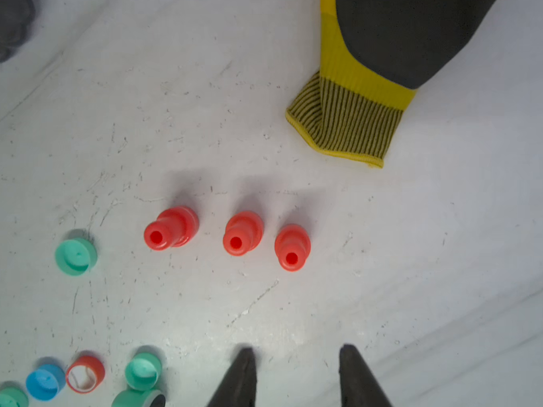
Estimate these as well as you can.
The picture puts point (x=285, y=119) at a depth of 19.4 centimetres.
Point (x=271, y=49) sits 18.9 centimetres from the camera.
The distance from the camera to point (x=463, y=83) is 17.9 centimetres.
